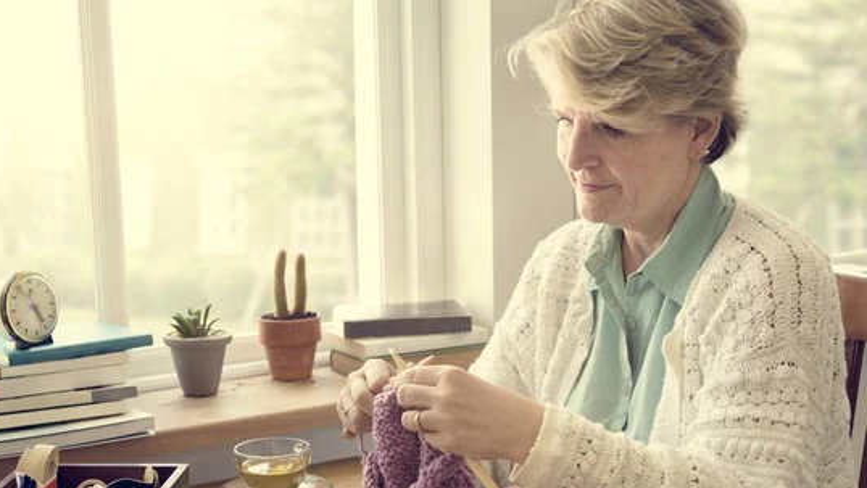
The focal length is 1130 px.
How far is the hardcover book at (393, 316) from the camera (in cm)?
194.9
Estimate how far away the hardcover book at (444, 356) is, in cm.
196.0
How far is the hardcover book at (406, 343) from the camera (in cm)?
194.0
